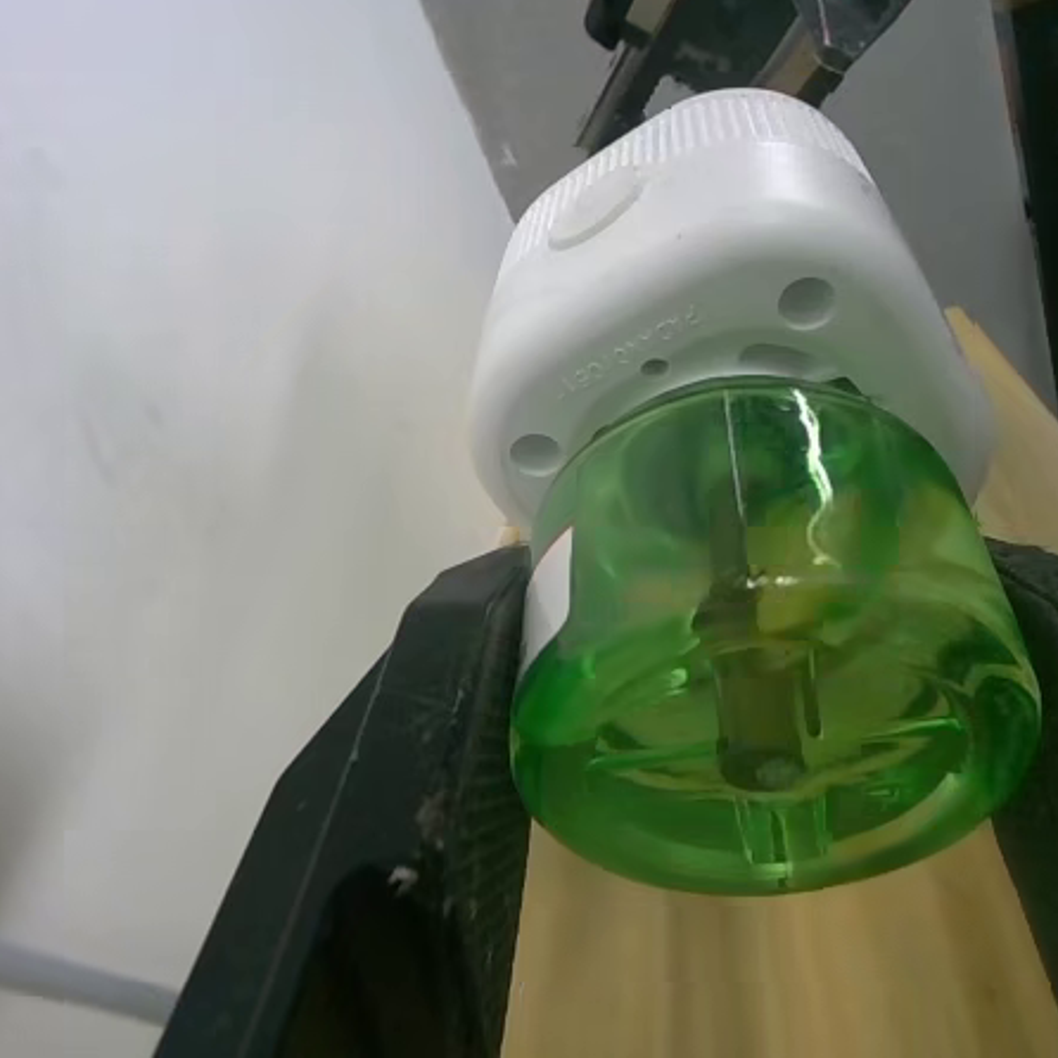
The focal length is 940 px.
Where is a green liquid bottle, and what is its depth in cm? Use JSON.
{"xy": [800, 755], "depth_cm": 7.4}
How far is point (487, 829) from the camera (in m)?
0.07
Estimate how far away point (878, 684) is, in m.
0.07
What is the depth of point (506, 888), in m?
0.07
